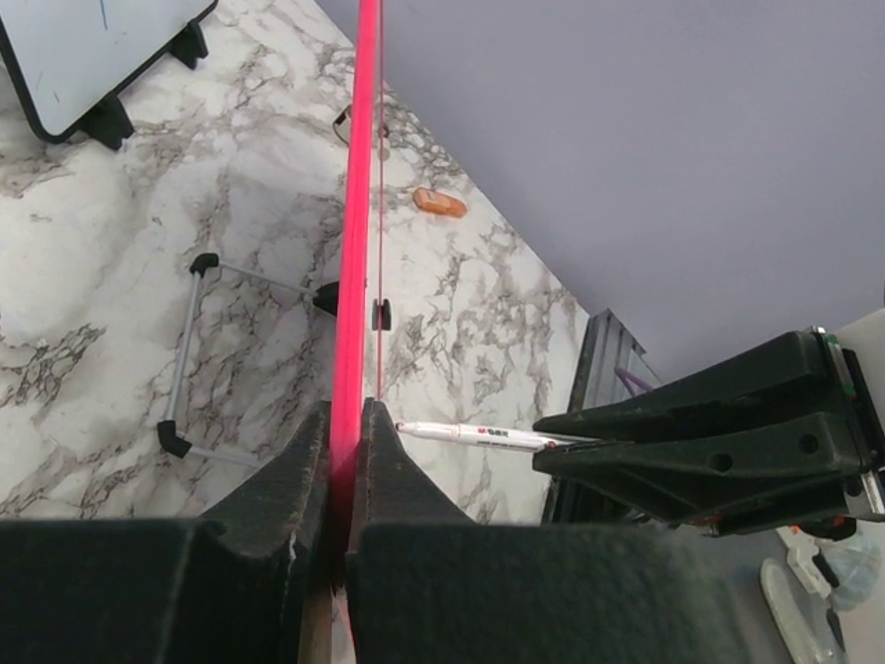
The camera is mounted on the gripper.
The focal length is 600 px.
Please find the distance between the white marker near (484, 436) and the gripper's fingertips. Reply in plain English. The distance separating the white marker near (484, 436) from the fingertips is 153 millimetres.
I need the distance between the fingertips and the whiteboard near (78, 44). Reply in plain English. Right now, the whiteboard near (78, 44) is 369 millimetres from the gripper tips.
